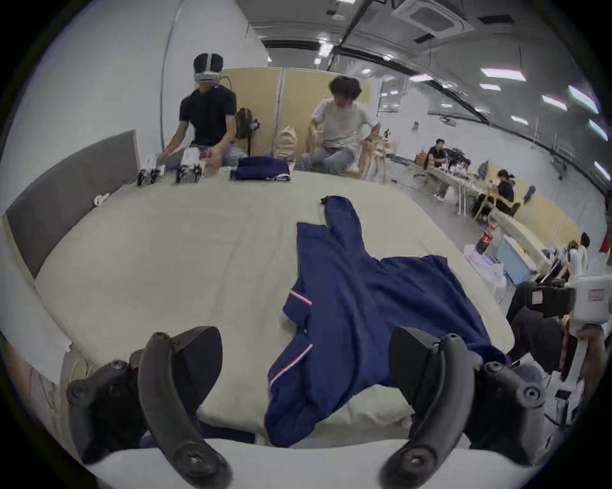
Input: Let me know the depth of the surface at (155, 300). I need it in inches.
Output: About 12 inches.
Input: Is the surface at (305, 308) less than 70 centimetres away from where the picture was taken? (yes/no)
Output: Yes.
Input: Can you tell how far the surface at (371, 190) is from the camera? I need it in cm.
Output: 100 centimetres or so.
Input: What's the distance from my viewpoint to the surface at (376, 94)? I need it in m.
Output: That's 5.51 metres.
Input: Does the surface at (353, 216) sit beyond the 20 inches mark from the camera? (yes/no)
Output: Yes.
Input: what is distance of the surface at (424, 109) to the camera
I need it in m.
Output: Close to 5.03 metres.
